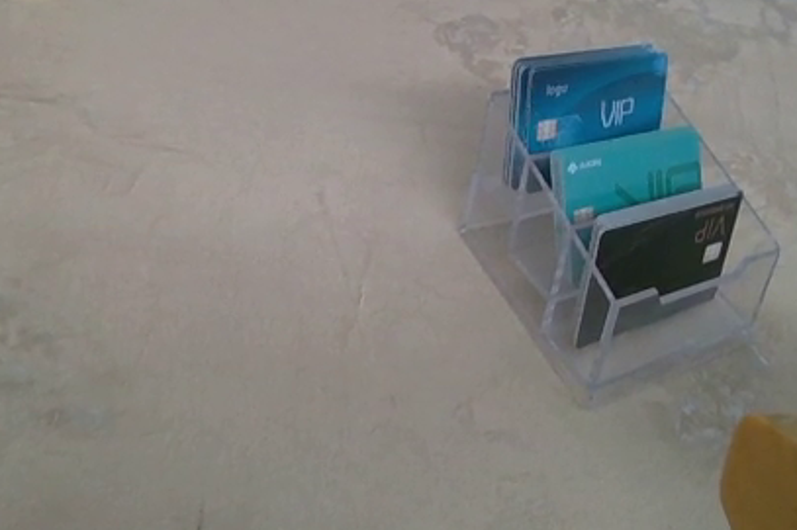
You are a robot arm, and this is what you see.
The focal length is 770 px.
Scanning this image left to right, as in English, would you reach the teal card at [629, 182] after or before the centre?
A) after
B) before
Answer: A) after
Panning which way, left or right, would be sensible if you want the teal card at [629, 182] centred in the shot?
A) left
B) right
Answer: B) right
